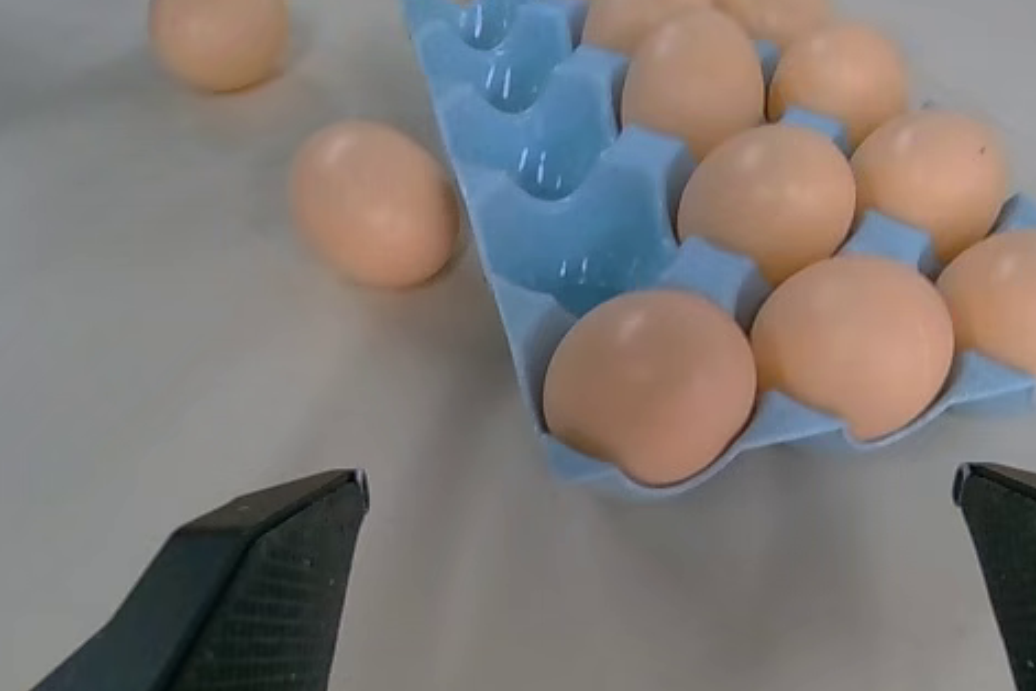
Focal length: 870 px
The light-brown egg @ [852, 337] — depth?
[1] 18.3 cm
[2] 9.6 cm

1

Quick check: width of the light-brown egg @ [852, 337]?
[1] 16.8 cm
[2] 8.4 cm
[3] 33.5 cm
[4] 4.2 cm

4

